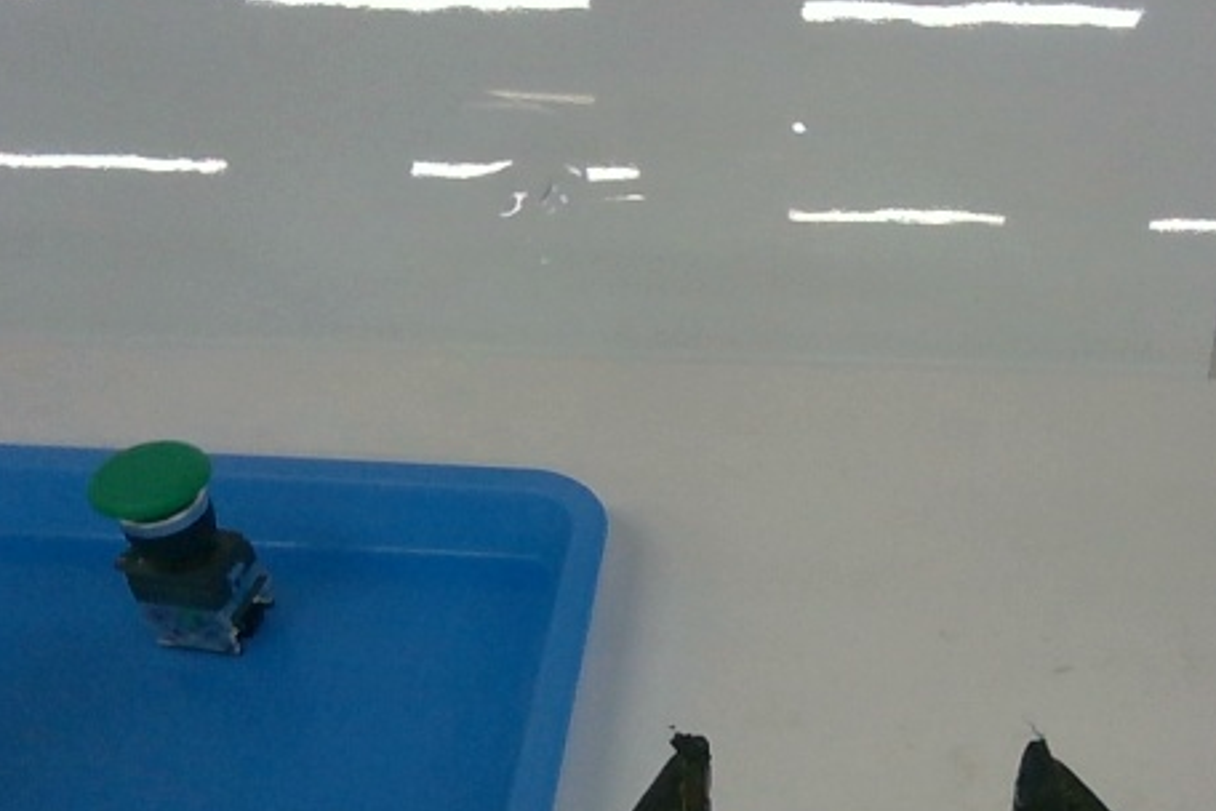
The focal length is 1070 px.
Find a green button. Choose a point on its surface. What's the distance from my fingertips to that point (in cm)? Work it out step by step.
Where the fingertips would meet: at (860, 787), depth ≈ 10.1 cm
Green button: at (148, 481), depth ≈ 35.7 cm
Forward = object depth - fingertip depth = 35.7 - 10.1 = 25.6 cm
Right of the fingertips ≈ -21.6 cm
Down from the fingertips ≈ -4.5 cm
Distance = sqrt(forward^2 + right^2 + down^2) = sqrt(25.6^2 + (-21.6)^2 + (-4.5)^2) = 33.8 cm
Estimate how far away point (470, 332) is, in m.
0.57
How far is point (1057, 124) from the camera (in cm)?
55.0
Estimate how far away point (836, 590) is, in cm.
44.3
